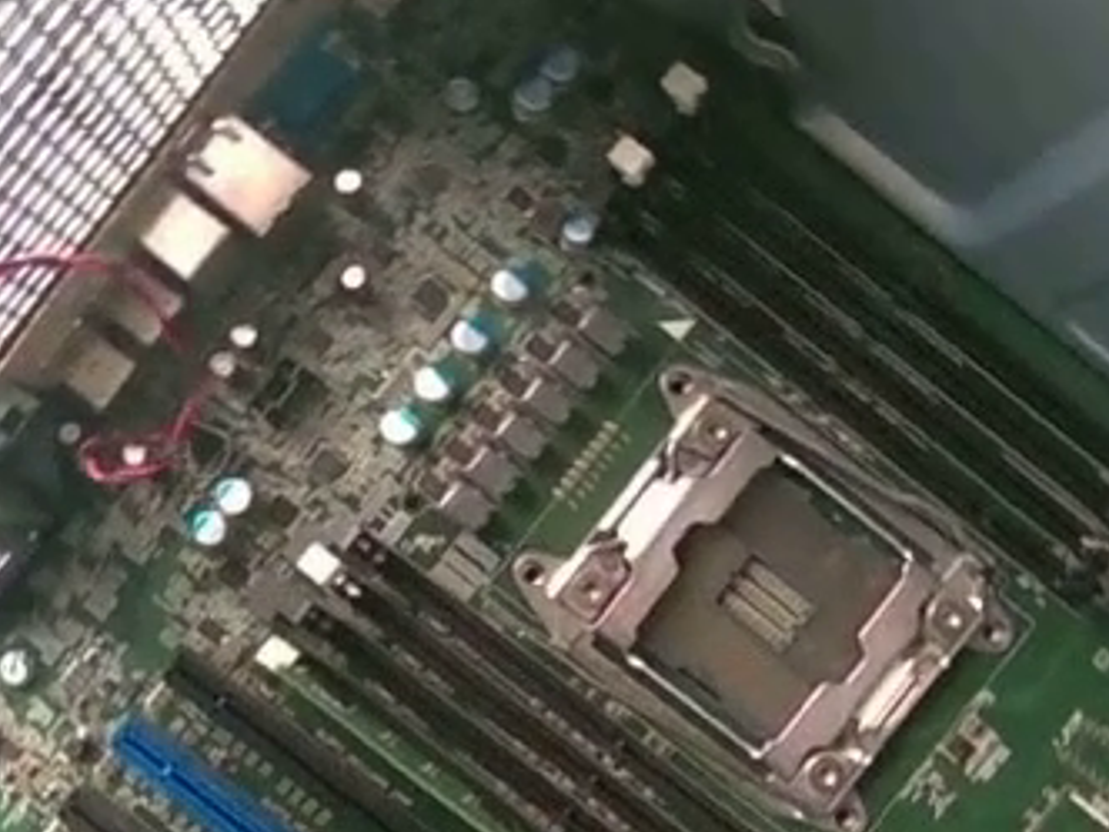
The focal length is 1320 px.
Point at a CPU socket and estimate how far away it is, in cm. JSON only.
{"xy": [769, 599], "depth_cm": 31.0}
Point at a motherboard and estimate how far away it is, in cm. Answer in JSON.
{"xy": [646, 626], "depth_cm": 30.8}
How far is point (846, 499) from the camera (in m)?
0.303
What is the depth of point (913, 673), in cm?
30.6
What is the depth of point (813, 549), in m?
0.308
